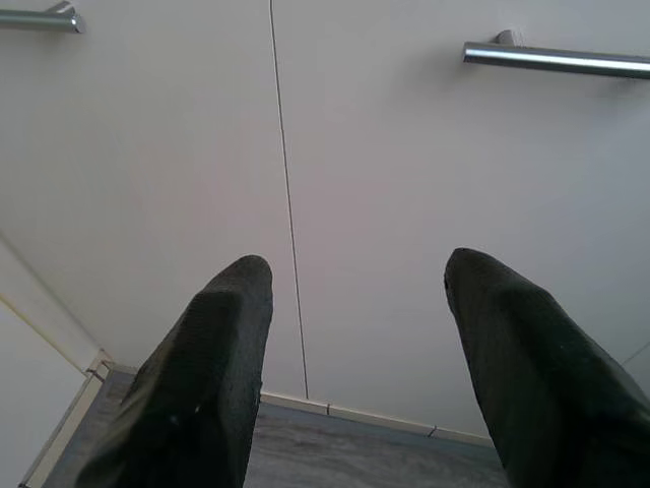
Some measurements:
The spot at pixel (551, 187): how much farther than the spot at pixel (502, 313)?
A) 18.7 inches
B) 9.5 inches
B
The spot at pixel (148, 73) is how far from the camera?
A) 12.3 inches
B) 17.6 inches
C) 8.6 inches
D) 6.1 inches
A
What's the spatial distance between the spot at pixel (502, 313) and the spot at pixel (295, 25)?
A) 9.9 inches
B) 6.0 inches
A
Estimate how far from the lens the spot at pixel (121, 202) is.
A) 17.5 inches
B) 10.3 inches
A
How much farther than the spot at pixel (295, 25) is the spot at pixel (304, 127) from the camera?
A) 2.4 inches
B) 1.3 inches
A
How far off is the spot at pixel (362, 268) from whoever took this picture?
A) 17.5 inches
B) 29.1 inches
A
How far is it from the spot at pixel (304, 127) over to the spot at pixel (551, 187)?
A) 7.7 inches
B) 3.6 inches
A
